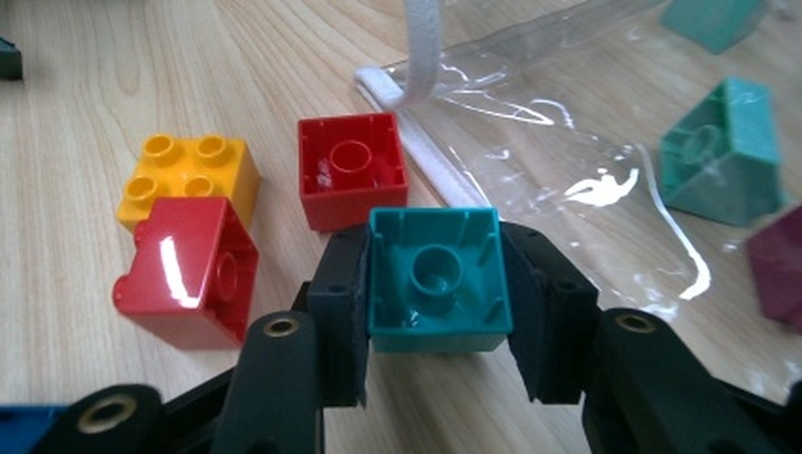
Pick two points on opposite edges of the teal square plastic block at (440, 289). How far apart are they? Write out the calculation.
True size ≈ 3.0 cm
Edges: (440, 209), (440, 350)
Size in pixels = 350 - 209 = 141 px
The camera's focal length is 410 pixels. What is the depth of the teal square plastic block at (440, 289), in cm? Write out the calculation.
Distance = focal length × true size / size in pixels = 410 × 3.0 / 141 = 8.7 cm
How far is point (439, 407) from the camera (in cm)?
11.0
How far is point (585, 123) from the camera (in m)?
0.166
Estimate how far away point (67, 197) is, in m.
0.142
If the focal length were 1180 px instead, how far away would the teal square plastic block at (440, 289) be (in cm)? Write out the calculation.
Distance = focal length × true size / size in pixels = 1180 × 3.0 / 141 = 25.1 cm
